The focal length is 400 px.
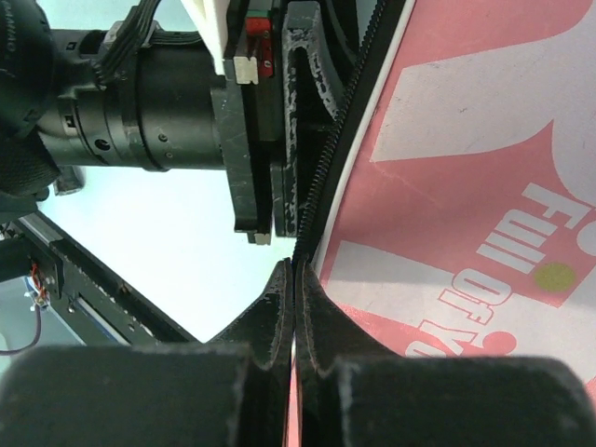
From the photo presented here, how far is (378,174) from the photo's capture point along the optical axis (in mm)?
146

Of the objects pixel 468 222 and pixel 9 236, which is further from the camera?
pixel 9 236

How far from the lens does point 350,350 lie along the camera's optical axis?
0.07 meters

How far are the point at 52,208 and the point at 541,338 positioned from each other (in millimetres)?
596

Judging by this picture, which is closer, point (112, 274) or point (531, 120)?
point (531, 120)

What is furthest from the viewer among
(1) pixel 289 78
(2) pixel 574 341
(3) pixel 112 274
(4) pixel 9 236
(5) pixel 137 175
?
(4) pixel 9 236

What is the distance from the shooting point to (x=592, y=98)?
13.1 cm

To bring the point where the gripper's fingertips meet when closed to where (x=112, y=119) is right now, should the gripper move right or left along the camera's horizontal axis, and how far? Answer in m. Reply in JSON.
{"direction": "left", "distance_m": 0.070}

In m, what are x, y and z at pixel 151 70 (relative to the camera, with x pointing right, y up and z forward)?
(-0.055, 0.057, 0.150)

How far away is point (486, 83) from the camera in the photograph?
13.4 cm

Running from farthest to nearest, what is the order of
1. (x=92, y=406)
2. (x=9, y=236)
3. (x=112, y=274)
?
1. (x=9, y=236)
2. (x=112, y=274)
3. (x=92, y=406)

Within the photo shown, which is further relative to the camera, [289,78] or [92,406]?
[289,78]

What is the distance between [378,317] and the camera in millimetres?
164

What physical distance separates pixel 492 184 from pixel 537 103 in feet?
0.10

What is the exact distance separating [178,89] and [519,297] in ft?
0.50

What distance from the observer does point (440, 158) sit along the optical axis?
5.66 inches

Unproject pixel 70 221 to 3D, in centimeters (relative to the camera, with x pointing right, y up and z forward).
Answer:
(-30.3, 0.3, 53.1)

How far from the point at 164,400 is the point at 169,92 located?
5.48 inches

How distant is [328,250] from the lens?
0.501 feet

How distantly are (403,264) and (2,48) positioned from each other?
5.96 inches

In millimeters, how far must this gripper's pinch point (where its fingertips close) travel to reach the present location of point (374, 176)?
45

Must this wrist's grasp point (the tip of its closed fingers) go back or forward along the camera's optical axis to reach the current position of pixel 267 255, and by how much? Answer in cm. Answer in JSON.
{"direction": "forward", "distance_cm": 16.5}

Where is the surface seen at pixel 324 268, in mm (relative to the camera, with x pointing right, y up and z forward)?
(10, -17, 155)

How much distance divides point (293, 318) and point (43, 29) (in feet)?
0.44

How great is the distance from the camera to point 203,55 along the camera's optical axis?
15.0 cm

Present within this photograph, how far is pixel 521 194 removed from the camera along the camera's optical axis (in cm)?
14.5

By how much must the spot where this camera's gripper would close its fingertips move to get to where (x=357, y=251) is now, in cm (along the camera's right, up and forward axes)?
(2.4, 0.6, 0.4)
